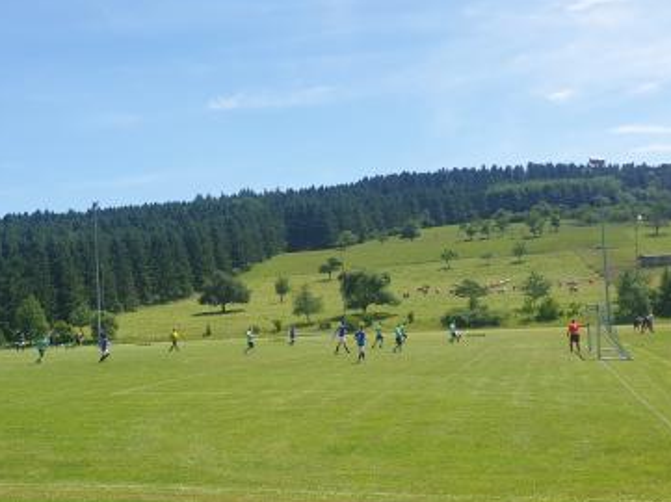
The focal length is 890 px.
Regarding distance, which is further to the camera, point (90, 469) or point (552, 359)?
point (552, 359)

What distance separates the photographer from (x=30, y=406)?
2733 centimetres

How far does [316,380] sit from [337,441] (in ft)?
50.9

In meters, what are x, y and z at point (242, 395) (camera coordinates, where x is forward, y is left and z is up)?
(29.61, 3.11, -4.84)

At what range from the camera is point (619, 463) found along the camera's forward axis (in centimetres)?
1639

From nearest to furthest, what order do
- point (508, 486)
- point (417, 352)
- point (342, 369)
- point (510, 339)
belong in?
point (508, 486)
point (342, 369)
point (417, 352)
point (510, 339)

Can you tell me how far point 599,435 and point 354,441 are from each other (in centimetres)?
527

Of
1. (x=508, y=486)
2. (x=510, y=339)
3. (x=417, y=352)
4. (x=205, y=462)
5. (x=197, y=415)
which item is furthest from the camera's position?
(x=510, y=339)

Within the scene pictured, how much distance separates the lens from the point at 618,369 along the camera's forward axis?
38003 mm

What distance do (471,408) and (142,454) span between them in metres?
9.82

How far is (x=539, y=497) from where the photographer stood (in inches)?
531

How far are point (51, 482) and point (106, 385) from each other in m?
19.3

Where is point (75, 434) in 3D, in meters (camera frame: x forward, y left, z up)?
(21.28, 6.34, -4.47)

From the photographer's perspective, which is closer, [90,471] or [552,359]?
[90,471]

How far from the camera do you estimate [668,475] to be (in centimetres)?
1527

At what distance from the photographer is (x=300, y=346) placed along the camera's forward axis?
6721 cm

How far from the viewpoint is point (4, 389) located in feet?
110

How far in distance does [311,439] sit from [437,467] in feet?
14.0

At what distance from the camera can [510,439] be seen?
62.8 feet

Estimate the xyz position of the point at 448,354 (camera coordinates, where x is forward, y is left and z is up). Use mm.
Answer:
(50811, -6397, -5876)

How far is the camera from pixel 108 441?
20.1 metres

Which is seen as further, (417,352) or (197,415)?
(417,352)

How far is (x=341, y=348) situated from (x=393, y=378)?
2673cm
